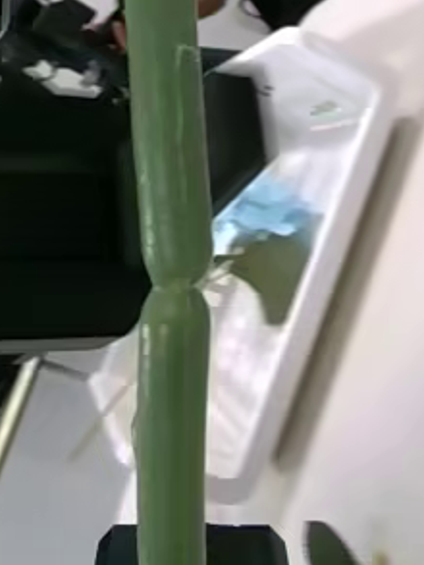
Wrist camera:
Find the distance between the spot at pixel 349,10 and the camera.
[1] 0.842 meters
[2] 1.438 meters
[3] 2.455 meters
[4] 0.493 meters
1
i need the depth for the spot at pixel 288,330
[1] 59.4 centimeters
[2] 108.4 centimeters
1
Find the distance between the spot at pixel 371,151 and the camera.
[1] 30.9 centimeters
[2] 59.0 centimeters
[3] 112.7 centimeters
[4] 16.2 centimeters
2
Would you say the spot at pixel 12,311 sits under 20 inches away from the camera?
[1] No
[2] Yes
2
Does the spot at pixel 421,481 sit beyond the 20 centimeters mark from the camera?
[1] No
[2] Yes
2
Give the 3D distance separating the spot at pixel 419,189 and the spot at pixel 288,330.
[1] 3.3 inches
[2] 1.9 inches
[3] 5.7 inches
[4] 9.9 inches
3
